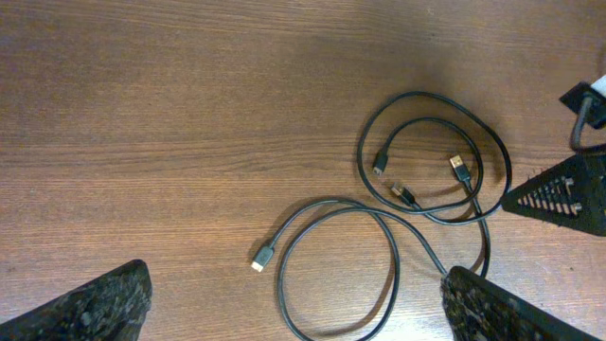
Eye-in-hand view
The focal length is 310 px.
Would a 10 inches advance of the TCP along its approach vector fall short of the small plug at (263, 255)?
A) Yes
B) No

B

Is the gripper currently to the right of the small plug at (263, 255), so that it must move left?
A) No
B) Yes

B

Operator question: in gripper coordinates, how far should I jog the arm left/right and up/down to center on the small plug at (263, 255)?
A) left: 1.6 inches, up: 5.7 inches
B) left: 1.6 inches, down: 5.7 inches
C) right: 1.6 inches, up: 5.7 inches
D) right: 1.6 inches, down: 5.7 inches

B

